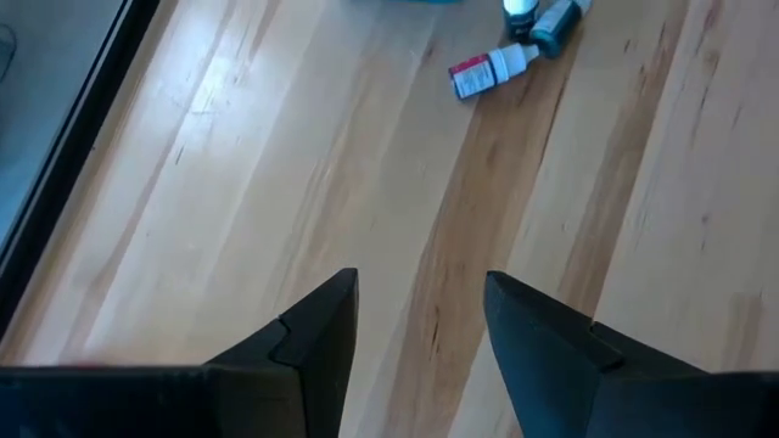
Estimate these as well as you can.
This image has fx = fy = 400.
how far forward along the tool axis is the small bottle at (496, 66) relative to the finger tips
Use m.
0.128
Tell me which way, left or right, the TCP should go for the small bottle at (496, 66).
right
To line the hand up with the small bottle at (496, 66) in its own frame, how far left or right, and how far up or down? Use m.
right by 0.044 and up by 0.062
